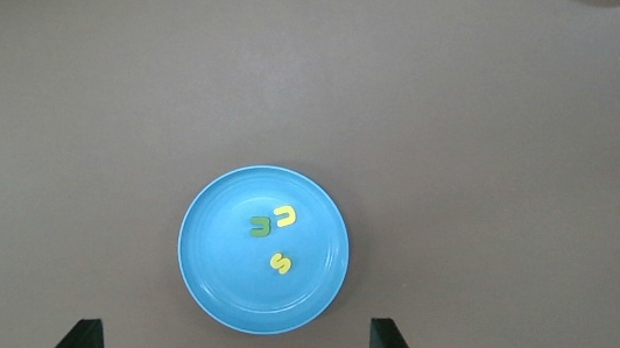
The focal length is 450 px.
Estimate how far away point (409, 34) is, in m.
0.532
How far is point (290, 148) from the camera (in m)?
0.542
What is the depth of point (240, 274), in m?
0.542
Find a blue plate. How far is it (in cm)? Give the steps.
Pixel: (265, 240)
Opposite edges: (178, 249), (347, 249)
Apparent span = 347 - 178 = 169 px
Physical span ≈ 19.7 cm
Distance from the camera = focal length · physical span / apparent span = 450 · 19.7 / 169 = 52.5 cm
